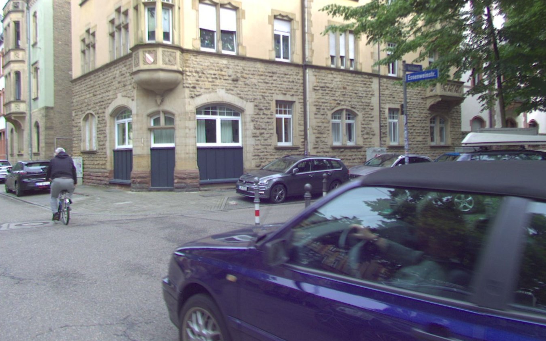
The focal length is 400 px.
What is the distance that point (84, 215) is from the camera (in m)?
10.8

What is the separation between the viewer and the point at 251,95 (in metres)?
16.9

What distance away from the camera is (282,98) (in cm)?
1787

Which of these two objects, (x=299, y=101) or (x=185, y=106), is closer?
(x=185, y=106)

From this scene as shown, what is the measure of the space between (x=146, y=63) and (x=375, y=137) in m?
12.3

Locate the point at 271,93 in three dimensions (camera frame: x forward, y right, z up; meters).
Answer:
(17.52, -0.03, 3.30)

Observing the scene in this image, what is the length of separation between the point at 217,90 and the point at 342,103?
676 centimetres

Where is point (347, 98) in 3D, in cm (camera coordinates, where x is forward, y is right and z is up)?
(1998, 371, 351)

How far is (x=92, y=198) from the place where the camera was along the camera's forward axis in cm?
1455

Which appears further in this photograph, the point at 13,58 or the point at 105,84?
the point at 13,58

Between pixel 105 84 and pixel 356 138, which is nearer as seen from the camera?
pixel 105 84

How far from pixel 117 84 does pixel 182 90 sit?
3409 mm

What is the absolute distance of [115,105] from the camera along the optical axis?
55.1 ft

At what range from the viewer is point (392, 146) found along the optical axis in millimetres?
22033

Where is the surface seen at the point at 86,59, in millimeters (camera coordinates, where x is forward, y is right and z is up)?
(19453, -9298, 5361)

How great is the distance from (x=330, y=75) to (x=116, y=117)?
33.3ft

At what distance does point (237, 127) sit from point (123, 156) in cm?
512

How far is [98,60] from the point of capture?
18.2 meters

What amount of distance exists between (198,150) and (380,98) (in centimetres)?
1078

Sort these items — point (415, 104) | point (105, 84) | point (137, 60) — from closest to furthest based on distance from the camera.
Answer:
point (137, 60) < point (105, 84) < point (415, 104)

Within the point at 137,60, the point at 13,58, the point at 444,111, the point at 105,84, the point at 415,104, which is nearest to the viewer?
the point at 137,60

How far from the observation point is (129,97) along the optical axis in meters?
15.8

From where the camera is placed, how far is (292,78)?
59.6ft
